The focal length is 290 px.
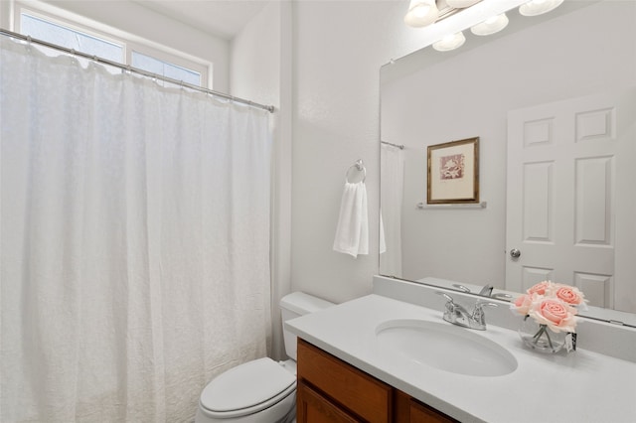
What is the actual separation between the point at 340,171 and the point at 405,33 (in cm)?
73

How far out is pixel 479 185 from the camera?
1132 millimetres

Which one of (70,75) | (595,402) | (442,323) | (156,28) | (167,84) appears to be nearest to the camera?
(595,402)

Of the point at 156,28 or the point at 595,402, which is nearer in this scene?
the point at 595,402

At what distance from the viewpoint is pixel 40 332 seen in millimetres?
1184

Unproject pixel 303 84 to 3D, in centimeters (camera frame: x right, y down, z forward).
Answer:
(-9, -82, 184)

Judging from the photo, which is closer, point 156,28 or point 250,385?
point 250,385

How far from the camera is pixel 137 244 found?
141 centimetres

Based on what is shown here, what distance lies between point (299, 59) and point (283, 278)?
145 cm

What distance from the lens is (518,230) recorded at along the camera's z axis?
1.04m

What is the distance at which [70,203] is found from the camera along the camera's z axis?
125cm

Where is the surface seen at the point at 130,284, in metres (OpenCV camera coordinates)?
(-0.90, 0.35, 1.37)

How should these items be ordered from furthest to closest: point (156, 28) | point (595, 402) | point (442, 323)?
point (156, 28), point (442, 323), point (595, 402)

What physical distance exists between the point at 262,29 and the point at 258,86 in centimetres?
39

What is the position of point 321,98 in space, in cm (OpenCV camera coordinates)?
(2, -68, 172)

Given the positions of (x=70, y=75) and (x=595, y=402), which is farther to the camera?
(x=70, y=75)

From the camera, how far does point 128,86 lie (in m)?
1.39

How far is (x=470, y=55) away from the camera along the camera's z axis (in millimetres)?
1141

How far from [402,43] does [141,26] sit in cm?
179

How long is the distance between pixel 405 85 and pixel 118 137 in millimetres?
1385

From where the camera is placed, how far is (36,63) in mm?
1179

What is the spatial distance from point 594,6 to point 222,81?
2286 millimetres

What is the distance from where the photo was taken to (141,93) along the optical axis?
143 centimetres
